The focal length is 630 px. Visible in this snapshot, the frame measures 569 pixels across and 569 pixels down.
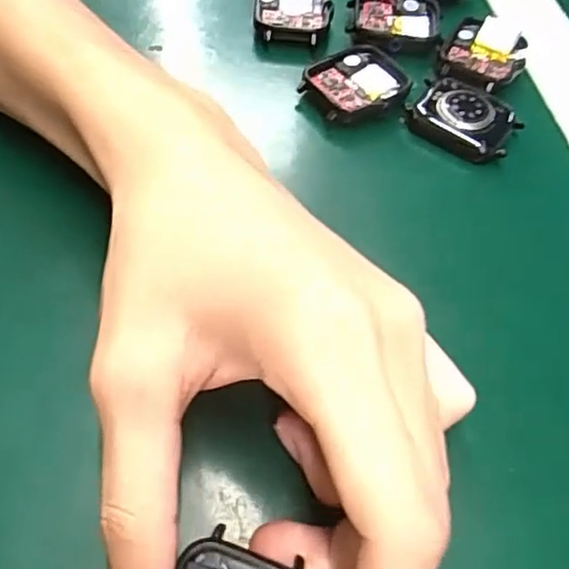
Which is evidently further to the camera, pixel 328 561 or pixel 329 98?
pixel 329 98

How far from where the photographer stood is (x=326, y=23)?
0.305 m

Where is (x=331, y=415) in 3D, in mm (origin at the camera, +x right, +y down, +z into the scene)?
(11, 29, 140)

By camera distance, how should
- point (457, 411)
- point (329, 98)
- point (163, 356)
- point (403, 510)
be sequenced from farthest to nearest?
point (329, 98) > point (457, 411) > point (163, 356) > point (403, 510)

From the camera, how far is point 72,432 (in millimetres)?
192

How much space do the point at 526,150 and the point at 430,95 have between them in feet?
0.165

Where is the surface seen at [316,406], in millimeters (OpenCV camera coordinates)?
(7, 27, 142)

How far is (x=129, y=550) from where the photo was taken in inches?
6.06

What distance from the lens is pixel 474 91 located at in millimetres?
286

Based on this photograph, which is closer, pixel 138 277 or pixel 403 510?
pixel 403 510

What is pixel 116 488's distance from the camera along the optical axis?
0.157m

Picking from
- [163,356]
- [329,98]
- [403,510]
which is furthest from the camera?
[329,98]

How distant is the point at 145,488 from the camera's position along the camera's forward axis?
0.157 metres

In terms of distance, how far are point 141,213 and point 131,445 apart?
0.064 meters

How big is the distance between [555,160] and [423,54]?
82 mm

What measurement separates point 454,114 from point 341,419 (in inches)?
7.10

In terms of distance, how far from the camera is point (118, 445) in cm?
15.8

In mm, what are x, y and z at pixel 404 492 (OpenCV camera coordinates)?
(26, 45, 137)

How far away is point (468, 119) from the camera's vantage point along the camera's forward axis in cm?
27.3

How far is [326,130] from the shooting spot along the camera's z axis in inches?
11.02

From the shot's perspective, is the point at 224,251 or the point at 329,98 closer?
the point at 224,251

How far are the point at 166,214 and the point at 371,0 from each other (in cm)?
20.7

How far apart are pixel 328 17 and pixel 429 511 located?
24.9cm
